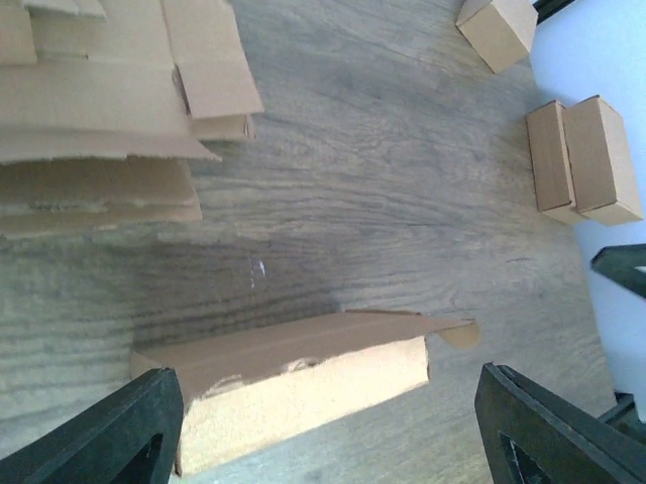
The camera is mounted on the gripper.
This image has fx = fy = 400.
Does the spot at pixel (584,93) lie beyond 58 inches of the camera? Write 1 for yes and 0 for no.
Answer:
0
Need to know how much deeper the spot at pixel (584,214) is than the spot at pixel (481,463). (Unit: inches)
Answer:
6.6 inches.
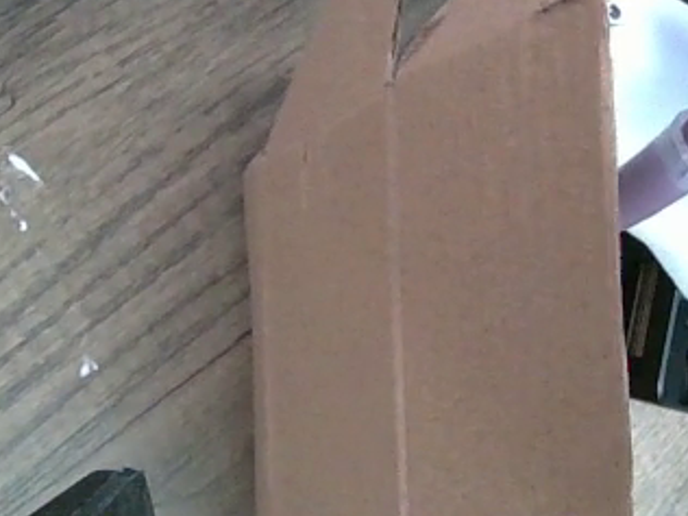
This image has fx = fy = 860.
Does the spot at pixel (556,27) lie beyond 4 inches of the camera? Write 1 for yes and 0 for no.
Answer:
1
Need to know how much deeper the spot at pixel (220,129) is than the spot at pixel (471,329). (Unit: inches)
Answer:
5.4 inches.
